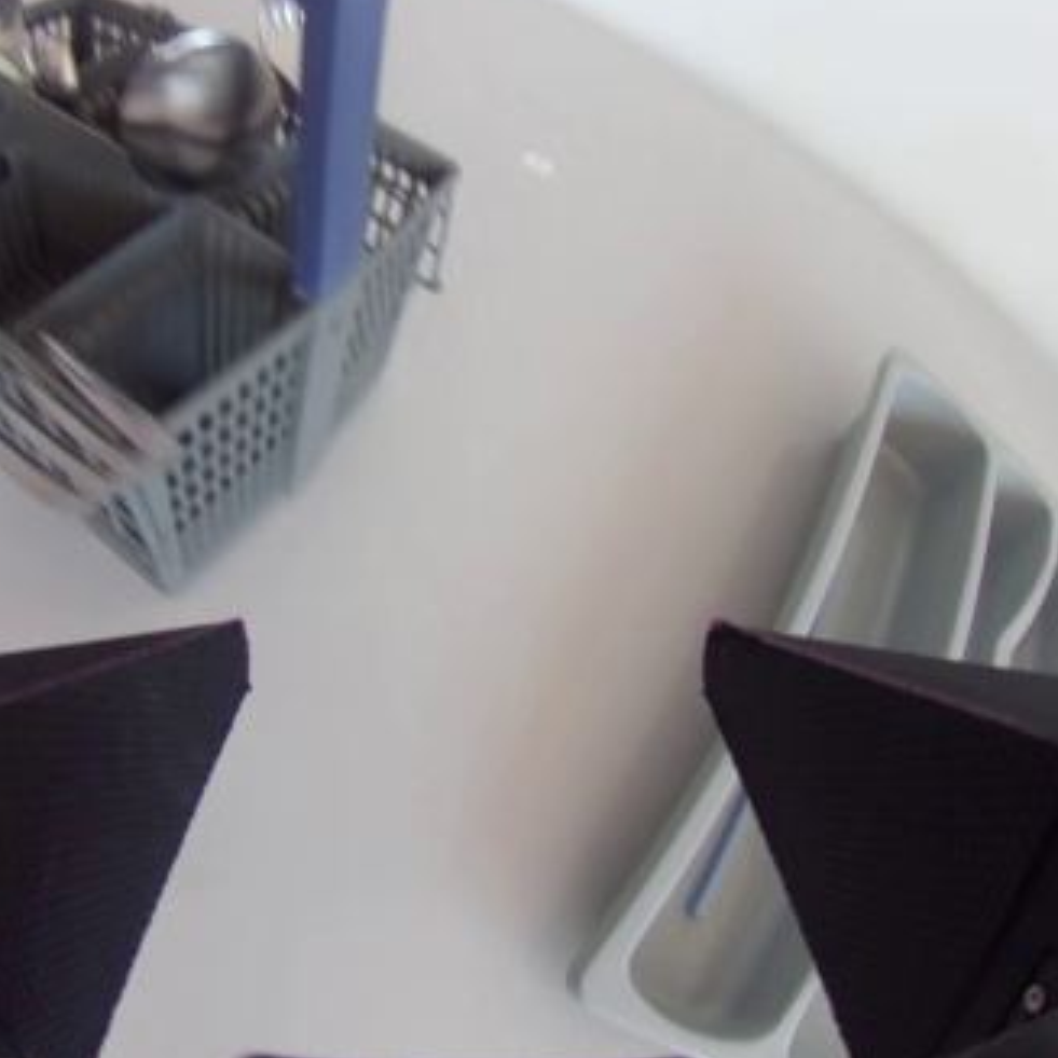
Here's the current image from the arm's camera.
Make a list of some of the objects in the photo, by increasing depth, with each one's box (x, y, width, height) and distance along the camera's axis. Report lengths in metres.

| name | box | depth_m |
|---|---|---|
| metal spoon | [120, 29, 161, 159] | 0.156 |
| metal spoon | [32, 29, 49, 75] | 0.204 |

